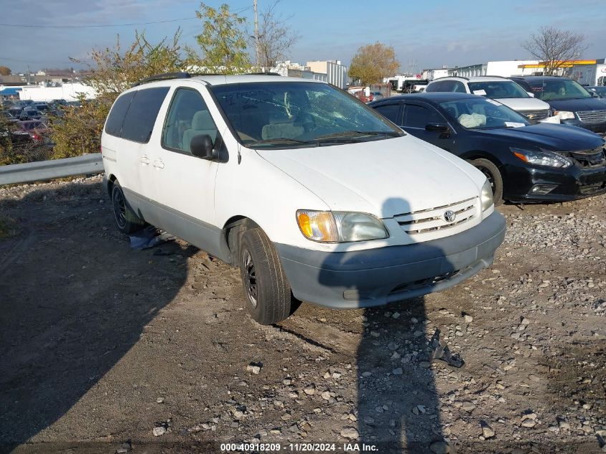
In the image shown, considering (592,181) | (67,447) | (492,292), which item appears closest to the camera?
(67,447)

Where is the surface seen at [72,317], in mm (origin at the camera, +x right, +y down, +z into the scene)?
(-1934, 758, 4233)

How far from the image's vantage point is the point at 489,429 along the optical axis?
2686 mm

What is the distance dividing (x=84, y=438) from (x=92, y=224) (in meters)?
4.53

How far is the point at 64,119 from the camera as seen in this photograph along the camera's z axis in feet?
37.6

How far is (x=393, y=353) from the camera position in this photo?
344cm

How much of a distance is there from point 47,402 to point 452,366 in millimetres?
2562

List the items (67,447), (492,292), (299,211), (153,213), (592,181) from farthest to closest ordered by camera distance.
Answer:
1. (592,181)
2. (153,213)
3. (492,292)
4. (299,211)
5. (67,447)

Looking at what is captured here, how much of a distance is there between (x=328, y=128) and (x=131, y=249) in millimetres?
2855

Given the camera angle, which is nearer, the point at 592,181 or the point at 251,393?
the point at 251,393

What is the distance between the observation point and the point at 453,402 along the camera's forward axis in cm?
292

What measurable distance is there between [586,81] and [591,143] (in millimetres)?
36401

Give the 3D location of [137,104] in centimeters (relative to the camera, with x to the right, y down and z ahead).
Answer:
(-184, -136, 560)

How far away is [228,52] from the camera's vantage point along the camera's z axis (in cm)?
1394

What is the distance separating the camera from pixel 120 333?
3.92m

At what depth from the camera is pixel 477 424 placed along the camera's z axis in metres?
2.74

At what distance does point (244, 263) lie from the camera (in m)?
3.90

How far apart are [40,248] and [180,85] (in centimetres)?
278

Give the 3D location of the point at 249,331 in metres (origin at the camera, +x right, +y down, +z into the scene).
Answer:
(-0.41, 0.80, 3.85)

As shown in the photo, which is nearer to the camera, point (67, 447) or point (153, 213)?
point (67, 447)

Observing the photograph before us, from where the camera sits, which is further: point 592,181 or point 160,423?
point 592,181

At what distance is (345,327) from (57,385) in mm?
2022

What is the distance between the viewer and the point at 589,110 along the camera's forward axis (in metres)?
12.0
